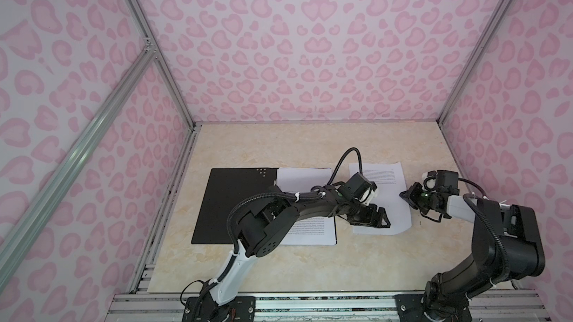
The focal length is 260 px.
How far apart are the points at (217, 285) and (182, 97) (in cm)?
81.8
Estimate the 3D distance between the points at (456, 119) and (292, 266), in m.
0.940
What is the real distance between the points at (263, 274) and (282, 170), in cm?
39.2
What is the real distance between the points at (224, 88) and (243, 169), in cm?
35.6
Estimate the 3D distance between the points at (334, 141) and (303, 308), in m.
0.647
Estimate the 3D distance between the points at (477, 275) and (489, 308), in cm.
37.5
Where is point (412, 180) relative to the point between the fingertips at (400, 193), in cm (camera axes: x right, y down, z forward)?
6.5, -4.4, 5.2
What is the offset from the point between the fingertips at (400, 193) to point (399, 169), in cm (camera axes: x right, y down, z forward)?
2.2, -8.4, 7.4
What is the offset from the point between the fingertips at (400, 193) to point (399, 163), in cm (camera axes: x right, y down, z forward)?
2.9, -10.7, 8.9
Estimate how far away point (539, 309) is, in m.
0.761
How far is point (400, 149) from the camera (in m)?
1.135
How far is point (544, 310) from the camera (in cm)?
75.0
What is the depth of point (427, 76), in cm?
108.9
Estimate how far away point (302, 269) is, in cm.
82.3
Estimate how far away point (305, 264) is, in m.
0.835
